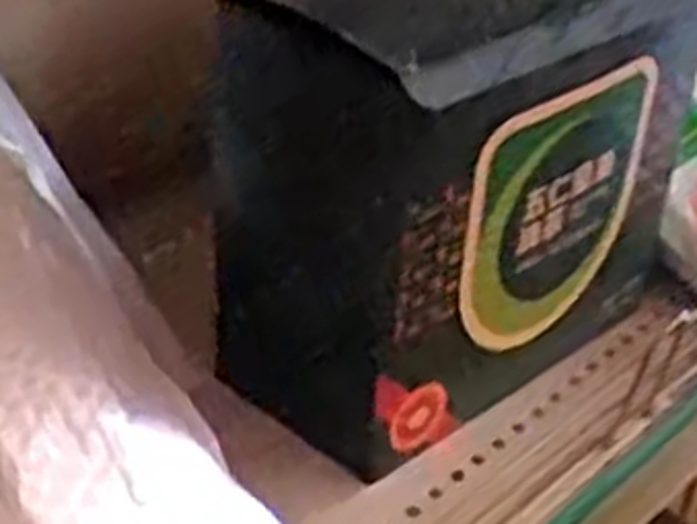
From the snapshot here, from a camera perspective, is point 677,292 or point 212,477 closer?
point 212,477

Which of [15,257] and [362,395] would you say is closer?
[15,257]

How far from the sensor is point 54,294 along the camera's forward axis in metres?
0.508

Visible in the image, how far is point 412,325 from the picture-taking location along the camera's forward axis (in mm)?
575

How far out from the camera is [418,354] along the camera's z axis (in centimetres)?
58.9

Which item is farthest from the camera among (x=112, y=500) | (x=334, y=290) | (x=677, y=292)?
(x=677, y=292)

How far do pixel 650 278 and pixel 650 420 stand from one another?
0.275ft

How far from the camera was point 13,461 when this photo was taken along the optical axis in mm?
464

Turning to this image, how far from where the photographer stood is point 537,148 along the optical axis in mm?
573

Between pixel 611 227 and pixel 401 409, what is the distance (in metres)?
0.137

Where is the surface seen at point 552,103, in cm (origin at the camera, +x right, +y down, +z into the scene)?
(7.9, -6.2, 56.2)

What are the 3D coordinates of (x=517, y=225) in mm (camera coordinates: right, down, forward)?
(69, -15, 591)

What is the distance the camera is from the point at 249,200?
59.1 centimetres

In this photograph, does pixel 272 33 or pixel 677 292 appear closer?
pixel 272 33

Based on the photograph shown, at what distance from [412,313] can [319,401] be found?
2.62 inches

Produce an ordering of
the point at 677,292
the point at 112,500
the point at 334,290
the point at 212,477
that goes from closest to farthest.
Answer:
the point at 112,500 < the point at 212,477 < the point at 334,290 < the point at 677,292

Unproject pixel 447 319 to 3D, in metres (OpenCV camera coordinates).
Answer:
(0.040, 0.024, 0.586)

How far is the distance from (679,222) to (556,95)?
196mm

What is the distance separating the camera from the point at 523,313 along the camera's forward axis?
618mm

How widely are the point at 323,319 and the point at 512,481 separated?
0.105 meters

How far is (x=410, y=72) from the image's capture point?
498 millimetres

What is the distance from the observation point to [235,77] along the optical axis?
56.2cm

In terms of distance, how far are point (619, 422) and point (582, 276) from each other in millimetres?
69
